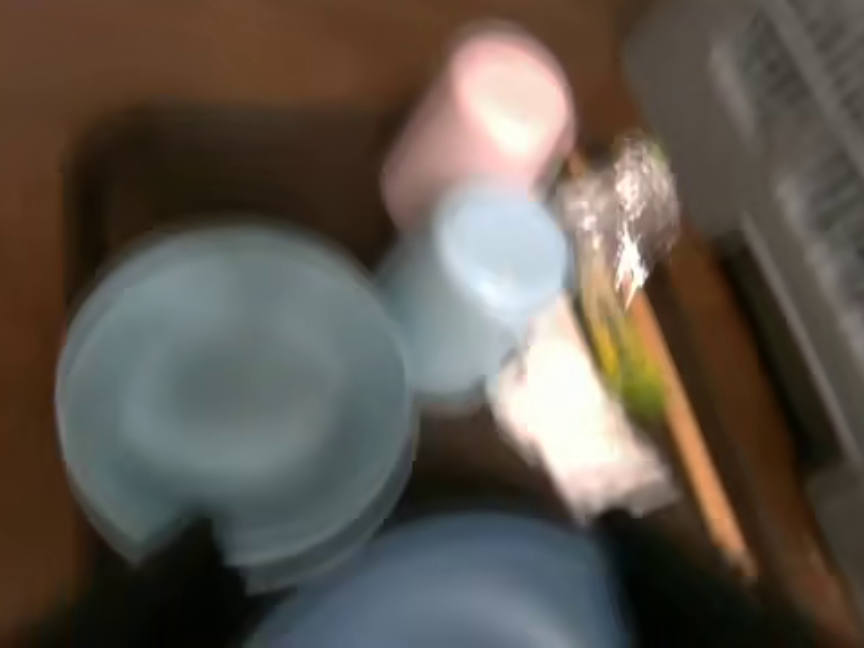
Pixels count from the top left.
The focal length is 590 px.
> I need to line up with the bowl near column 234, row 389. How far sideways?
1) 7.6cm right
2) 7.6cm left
2
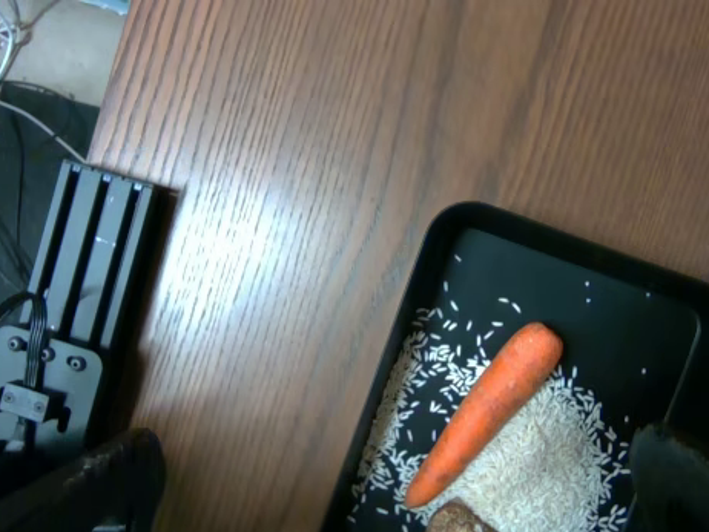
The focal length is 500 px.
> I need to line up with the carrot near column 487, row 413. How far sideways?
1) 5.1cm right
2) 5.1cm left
1
